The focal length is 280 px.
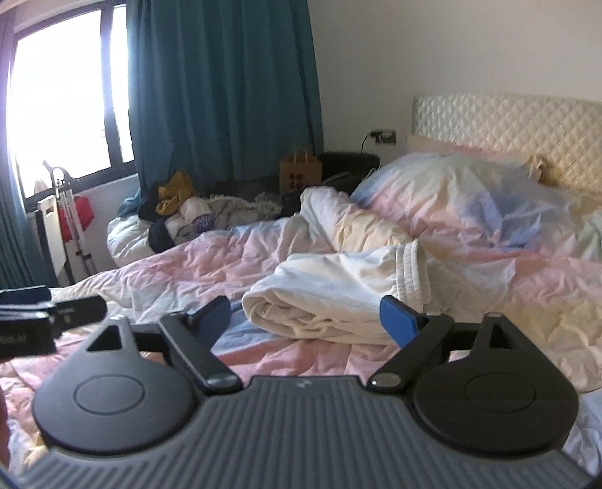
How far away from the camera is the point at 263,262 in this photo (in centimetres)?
75.3

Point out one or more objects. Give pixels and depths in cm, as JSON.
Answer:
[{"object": "paper bag", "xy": [299, 169], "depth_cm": 181.7}, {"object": "drying rack", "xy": [73, 223], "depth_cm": 120.2}]

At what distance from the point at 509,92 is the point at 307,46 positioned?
1.574 m

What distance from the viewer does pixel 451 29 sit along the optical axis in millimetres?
927

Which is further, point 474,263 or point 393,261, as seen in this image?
point 474,263

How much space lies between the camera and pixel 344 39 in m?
1.568

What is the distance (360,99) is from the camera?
168.0 cm

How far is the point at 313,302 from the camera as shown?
1.515 ft

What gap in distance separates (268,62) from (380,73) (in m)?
0.811

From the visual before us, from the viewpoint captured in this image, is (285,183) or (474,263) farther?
(285,183)

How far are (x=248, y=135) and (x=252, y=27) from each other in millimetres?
844

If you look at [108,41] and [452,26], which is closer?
[452,26]

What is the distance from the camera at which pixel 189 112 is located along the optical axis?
1556 mm

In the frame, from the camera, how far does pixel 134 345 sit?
63mm

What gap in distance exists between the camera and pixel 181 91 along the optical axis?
1.485 metres

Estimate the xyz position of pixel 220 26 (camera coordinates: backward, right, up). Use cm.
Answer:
(-147.6, -59.4, 145.2)

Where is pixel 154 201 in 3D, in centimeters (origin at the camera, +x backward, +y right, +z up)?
(-139.7, -85.0, 18.8)

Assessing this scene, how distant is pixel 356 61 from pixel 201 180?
1289mm
